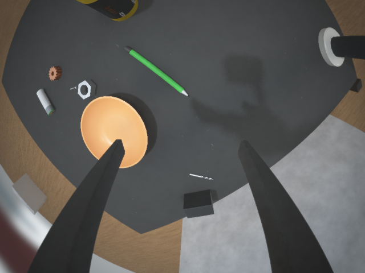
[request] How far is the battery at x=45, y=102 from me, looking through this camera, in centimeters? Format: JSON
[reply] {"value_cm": 23.2}
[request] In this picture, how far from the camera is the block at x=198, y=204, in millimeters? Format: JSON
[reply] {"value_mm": 288}
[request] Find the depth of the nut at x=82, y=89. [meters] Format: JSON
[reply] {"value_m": 0.230}
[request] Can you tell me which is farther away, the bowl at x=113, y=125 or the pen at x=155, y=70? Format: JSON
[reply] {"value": "bowl"}
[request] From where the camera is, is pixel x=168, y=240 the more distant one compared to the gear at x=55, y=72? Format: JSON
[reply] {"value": true}
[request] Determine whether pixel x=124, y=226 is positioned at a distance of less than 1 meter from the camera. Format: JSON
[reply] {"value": false}
